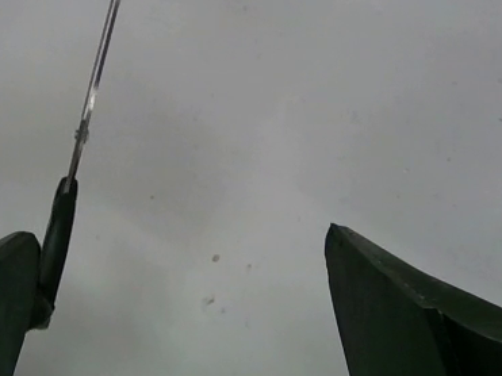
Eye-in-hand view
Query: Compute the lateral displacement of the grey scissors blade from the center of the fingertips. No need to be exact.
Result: 9 cm to the left
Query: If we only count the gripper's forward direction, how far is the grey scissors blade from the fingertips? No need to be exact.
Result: Approximately 21 cm
